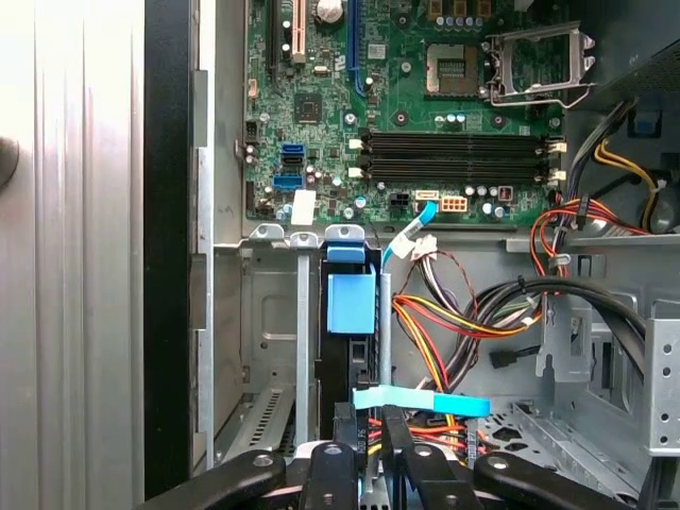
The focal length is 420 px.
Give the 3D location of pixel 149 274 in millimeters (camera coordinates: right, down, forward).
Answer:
(-77, 6, 169)

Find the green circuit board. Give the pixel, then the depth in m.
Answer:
[319,106], 0.321 m

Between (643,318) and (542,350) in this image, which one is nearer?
(643,318)

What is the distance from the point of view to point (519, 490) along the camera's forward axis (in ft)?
0.306

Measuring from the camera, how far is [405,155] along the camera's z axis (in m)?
0.319

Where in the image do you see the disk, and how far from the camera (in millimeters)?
(350, 308), 185 millimeters

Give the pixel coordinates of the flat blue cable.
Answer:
(424, 402)

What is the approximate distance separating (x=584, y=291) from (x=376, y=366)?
149mm

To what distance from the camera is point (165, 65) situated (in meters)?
0.166

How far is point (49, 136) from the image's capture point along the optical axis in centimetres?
34.2

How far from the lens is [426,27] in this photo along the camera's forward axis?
12.58 inches

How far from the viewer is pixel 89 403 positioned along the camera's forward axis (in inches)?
13.74

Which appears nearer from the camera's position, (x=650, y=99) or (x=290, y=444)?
(x=290, y=444)

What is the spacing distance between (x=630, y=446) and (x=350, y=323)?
0.192 metres

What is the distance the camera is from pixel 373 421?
18.5cm

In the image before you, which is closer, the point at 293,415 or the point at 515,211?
the point at 293,415

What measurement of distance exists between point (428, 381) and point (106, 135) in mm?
317

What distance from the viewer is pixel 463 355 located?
10.98 inches

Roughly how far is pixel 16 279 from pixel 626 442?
1.506 feet

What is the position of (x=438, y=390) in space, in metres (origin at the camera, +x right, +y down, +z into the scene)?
(0.062, 0.082, 0.265)
